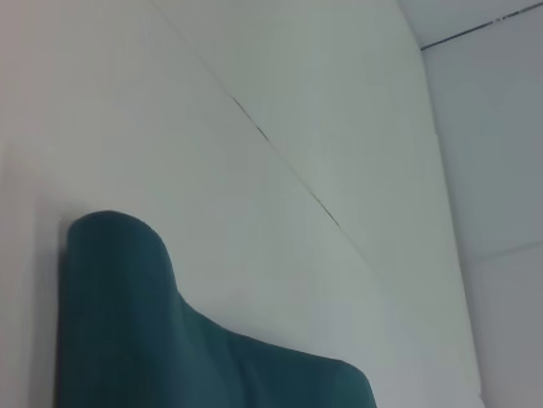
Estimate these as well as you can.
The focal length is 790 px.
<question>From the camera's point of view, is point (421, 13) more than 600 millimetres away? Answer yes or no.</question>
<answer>yes</answer>
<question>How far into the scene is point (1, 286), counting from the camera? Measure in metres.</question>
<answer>It's roughly 0.266 metres from the lens.</answer>
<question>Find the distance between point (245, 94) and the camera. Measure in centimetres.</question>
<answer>Close to 51.0 centimetres.</answer>
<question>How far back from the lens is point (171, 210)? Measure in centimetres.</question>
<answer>Approximately 37.7 centimetres.</answer>
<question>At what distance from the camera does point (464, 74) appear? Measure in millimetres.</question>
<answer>1200 millimetres from the camera.</answer>
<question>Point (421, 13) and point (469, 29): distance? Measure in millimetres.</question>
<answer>roughly 88 millimetres</answer>
